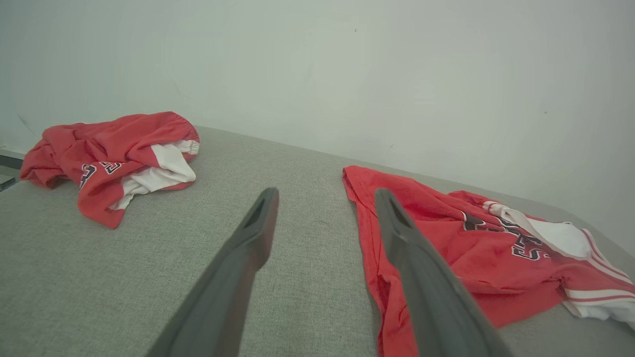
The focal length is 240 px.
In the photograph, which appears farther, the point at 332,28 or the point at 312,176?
the point at 332,28

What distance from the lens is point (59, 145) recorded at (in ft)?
0.831

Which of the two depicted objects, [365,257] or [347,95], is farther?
[347,95]

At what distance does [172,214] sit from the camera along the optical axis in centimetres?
25.5

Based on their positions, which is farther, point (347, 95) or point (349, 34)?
point (347, 95)

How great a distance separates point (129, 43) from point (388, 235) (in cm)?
76.6

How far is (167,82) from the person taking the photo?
23.48 inches

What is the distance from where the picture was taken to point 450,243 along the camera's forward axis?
29.7 cm

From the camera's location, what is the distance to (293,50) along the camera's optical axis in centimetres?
56.5

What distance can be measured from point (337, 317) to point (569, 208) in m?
1.018

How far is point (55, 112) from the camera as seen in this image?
0.628 metres

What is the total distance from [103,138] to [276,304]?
0.929ft

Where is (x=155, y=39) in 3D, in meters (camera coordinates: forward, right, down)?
(0.550, -0.388, -0.357)

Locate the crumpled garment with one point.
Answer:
(114, 159)

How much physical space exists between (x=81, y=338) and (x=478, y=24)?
81.8cm

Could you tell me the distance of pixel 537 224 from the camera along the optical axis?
1.073 feet

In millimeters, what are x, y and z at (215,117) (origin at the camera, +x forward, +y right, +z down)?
(639, -277, -194)

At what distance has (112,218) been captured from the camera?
0.230 m
